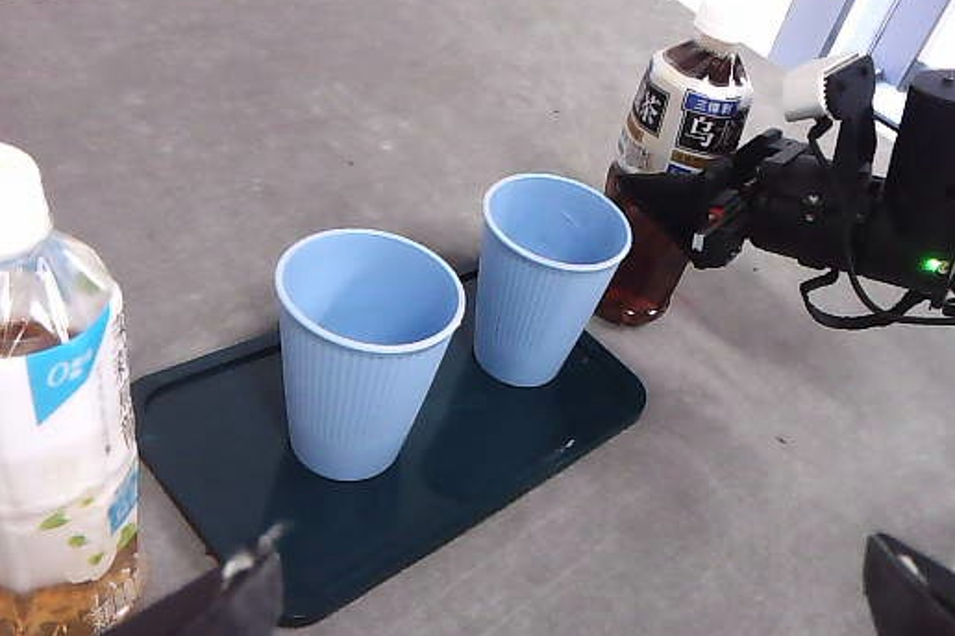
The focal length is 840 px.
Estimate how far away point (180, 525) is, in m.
0.394
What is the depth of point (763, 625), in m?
0.450
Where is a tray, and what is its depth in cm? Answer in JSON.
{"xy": [526, 453], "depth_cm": 48.2}
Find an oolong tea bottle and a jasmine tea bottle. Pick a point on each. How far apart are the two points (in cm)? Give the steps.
Oolong tea bottle: at (683, 159), depth ≈ 50.9 cm
Jasmine tea bottle: at (43, 416), depth ≈ 24.6 cm
Offset across the image ≈ 26.0 cm
Depth offset = 50.9 - 24.6 = 26.3 cm
Straight-line distance = √(offset across the image² + depth offset²) = √(26.0² + 26.3²) = 37.0 cm
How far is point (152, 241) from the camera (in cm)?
51.9
